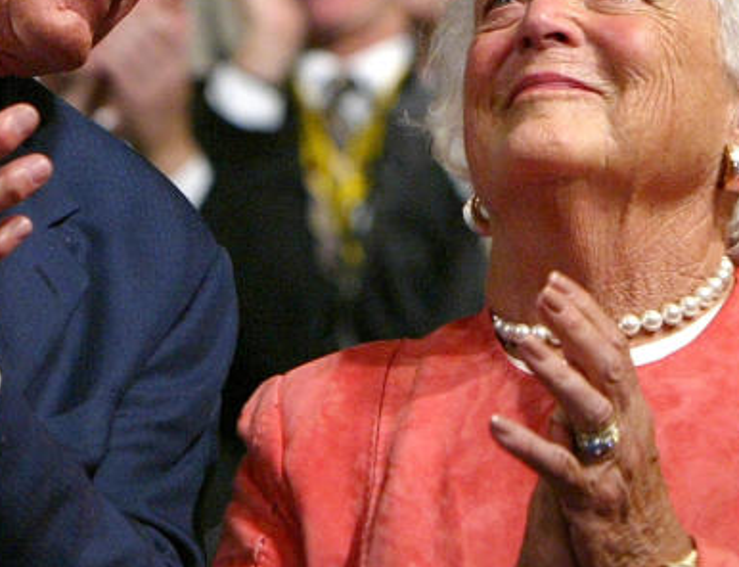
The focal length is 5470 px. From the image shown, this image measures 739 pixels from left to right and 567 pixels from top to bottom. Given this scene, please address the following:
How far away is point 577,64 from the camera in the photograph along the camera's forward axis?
5229mm

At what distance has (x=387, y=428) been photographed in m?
5.28

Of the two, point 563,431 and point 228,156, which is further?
point 228,156

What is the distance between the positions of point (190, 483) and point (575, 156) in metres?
0.48

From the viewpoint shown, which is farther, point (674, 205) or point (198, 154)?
point (198, 154)

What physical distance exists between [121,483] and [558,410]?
411 mm

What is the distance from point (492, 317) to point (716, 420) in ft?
1.26

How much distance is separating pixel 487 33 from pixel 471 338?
0.99 ft

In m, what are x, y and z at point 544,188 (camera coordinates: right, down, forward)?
(0.17, -0.09, 5.17)

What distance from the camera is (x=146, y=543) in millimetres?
4736

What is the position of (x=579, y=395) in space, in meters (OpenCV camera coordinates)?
(0.17, 0.09, 4.39)

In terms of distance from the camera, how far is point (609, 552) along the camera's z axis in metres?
4.52

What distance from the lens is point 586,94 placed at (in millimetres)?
5195

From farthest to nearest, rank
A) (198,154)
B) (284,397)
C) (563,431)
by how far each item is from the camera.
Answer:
(198,154), (284,397), (563,431)

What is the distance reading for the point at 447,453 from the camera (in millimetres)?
5217

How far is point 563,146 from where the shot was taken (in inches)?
202

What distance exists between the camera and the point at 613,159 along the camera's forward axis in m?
5.16

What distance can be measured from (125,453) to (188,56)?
5111 millimetres

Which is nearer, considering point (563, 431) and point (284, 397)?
point (563, 431)

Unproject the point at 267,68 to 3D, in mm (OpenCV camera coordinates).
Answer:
(-205, -431, 10946)

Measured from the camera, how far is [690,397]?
16.8 ft

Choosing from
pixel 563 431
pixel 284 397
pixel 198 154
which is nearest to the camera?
pixel 563 431

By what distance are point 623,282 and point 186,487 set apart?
51cm
